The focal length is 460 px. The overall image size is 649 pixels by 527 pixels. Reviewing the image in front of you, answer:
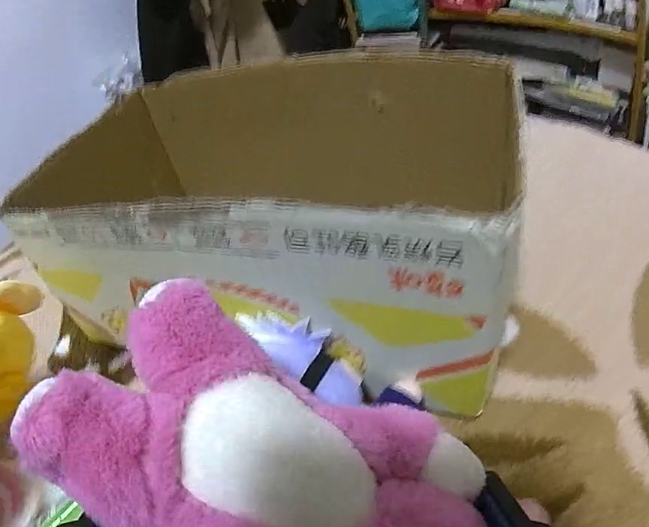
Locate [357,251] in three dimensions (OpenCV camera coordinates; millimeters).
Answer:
(10, -4, 143)

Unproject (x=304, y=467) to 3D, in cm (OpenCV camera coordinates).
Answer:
(-0.3, 3.4, 7.2)

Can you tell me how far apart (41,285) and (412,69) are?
1.066 feet

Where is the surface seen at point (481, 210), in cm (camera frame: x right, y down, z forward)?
(9.8, -3.6, 28.0)

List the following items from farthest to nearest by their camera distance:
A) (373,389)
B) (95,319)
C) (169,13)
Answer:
(169,13) > (95,319) > (373,389)

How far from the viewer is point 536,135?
1.286 feet

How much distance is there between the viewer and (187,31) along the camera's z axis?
1009mm

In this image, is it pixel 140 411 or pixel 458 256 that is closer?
pixel 140 411

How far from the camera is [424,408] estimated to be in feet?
0.644

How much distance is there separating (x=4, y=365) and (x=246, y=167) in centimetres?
20.5

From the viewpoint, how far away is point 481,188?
270 mm

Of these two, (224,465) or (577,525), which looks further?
(577,525)

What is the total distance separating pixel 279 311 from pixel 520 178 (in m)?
0.102

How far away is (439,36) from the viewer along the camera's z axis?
1.005 m

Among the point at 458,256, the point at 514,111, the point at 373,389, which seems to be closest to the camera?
the point at 458,256

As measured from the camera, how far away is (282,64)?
256 millimetres

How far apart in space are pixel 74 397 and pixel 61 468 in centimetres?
1.4

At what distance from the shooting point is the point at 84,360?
268mm

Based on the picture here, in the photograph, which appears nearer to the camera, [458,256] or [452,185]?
[458,256]

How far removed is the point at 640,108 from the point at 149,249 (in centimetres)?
102.3

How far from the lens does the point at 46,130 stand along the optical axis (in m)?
1.056

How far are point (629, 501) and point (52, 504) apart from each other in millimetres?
248

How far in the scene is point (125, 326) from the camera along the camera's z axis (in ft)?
0.781
